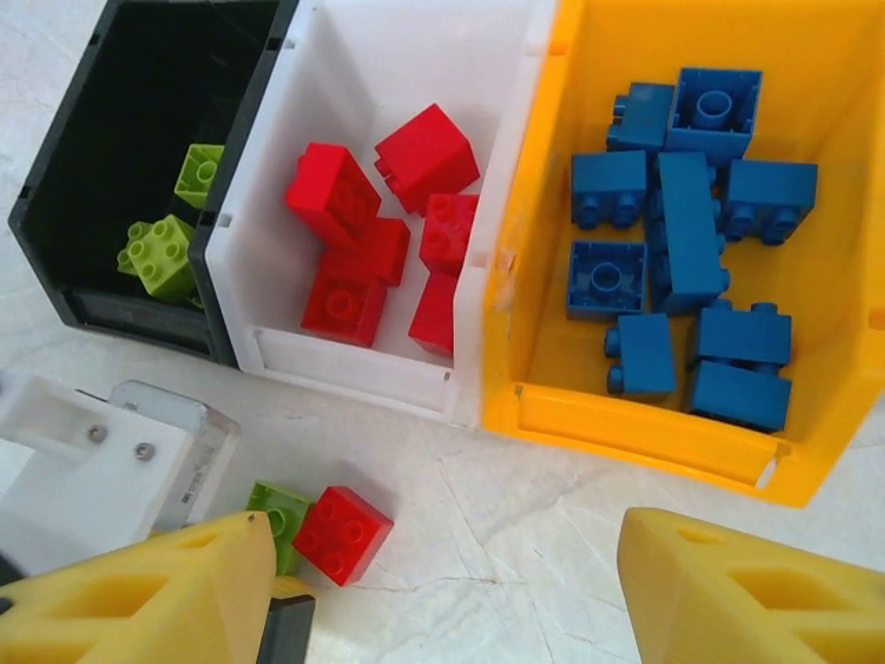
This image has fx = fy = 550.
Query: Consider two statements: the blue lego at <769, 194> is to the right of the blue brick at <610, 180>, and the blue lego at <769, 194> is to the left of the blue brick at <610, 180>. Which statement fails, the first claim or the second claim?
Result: The second claim
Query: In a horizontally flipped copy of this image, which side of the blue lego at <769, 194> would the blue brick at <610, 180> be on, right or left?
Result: Right
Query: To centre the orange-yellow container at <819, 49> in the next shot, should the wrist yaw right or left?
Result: Right
